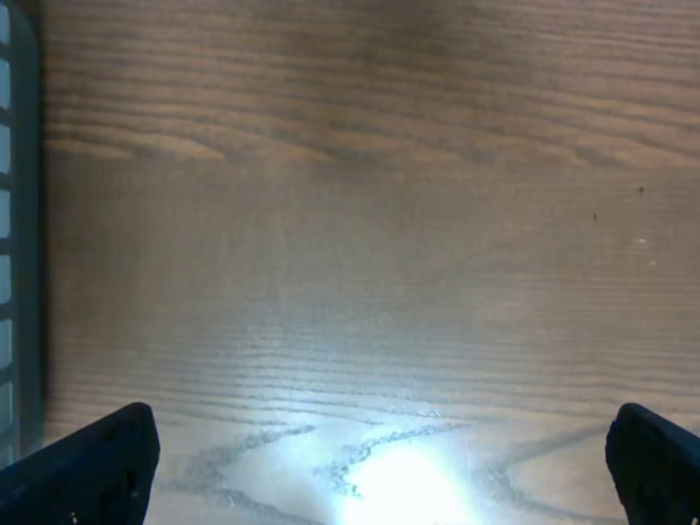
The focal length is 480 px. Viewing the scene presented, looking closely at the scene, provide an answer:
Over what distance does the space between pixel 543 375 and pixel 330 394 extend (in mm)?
149

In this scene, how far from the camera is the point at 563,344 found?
0.32 m

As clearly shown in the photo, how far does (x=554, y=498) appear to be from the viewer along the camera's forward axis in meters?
0.33

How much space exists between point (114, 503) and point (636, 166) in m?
0.35

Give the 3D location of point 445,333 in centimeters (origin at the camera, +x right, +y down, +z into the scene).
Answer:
(6.6, 4.9, 32.4)

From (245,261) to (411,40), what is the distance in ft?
0.62

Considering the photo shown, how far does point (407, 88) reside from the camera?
0.32 meters

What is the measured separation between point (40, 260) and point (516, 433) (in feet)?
1.13

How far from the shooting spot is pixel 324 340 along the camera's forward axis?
0.33m

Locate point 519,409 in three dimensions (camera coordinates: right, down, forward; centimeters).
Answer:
(11.9, 10.3, 32.4)

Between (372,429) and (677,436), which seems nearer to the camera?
(677,436)

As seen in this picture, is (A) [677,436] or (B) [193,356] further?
(B) [193,356]

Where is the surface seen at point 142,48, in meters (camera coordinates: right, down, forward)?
(-0.138, -0.143, 0.324)

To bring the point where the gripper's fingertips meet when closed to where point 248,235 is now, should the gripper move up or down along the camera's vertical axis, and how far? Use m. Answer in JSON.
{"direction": "up", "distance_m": 0.052}

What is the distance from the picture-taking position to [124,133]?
0.33 m

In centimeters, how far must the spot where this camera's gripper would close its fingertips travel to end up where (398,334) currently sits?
23.2

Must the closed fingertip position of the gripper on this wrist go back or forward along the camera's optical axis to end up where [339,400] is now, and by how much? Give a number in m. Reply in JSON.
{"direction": "forward", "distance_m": 0.231}

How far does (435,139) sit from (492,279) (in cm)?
10.4

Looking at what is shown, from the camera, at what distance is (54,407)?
13.01 inches

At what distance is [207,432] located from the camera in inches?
12.95

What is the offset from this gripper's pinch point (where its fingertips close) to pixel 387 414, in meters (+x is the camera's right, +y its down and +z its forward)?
(0.020, 0.071, 0.231)

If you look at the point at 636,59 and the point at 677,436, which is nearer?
the point at 677,436

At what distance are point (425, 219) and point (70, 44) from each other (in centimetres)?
26.4

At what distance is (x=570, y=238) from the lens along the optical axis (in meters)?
0.32

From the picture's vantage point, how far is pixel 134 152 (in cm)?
32.6
